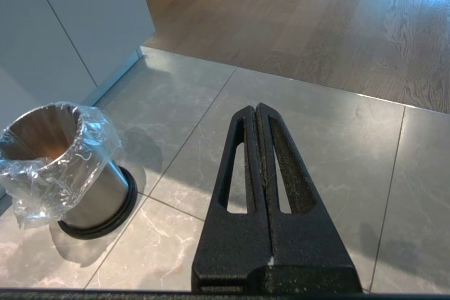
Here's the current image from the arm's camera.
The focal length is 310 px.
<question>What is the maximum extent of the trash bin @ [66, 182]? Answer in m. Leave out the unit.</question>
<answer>0.338</answer>
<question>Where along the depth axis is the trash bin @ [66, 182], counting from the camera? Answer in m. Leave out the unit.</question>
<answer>0.595</answer>
